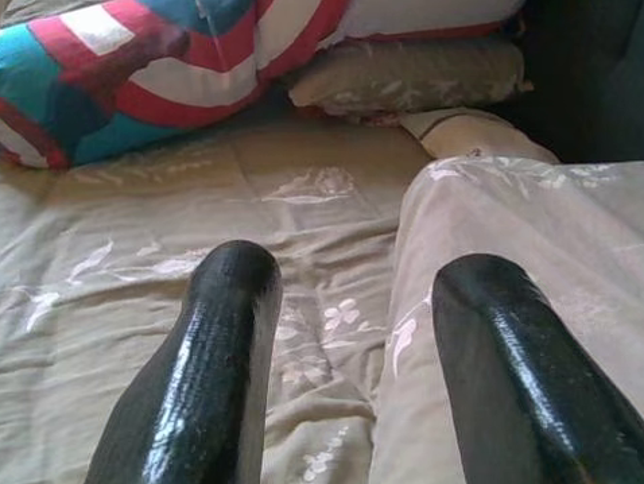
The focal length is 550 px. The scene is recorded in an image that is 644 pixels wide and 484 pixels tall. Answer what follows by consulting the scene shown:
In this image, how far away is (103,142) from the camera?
2.517 ft

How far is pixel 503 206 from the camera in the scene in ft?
1.88

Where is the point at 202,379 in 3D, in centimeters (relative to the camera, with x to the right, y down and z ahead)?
(-1.4, 1.6, 6.3)

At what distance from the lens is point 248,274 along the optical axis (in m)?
0.09

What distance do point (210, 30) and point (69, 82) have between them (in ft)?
0.67

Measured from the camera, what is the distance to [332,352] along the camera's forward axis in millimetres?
563

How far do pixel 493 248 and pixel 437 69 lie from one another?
0.44 meters

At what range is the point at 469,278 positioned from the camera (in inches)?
3.70

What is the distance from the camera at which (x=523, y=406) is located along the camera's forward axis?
6.6 centimetres

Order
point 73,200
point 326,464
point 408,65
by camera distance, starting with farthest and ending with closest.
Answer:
point 408,65
point 73,200
point 326,464

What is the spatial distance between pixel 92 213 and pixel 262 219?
0.739ft

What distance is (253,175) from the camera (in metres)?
0.80

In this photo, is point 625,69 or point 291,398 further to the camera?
point 625,69

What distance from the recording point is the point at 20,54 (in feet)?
2.32

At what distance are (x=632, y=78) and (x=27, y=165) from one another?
2.788 feet

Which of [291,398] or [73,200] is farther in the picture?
[73,200]

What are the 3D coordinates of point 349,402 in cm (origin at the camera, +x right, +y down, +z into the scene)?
(2.6, 15.2, 51.0)

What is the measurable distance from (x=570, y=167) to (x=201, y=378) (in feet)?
2.22

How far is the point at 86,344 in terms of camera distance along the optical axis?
1.793ft

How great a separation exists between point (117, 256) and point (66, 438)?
0.24 m

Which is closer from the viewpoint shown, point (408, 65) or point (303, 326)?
point (303, 326)

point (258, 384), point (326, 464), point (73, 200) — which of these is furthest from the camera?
point (73, 200)

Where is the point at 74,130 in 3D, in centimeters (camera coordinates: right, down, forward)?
(-33.9, -15.3, 73.9)
